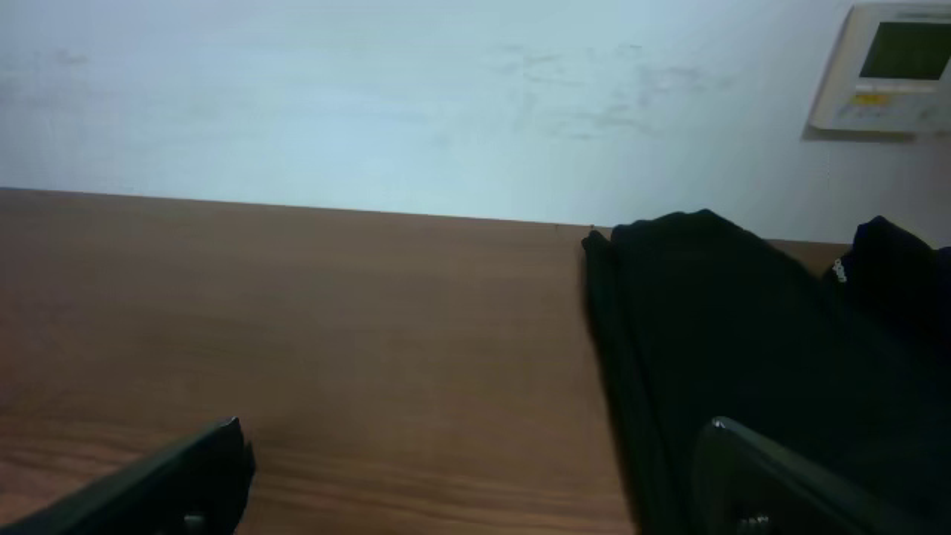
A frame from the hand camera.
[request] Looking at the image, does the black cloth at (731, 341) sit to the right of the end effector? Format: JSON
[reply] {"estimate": true}
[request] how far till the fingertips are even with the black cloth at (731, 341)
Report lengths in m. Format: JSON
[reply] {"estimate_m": 0.262}
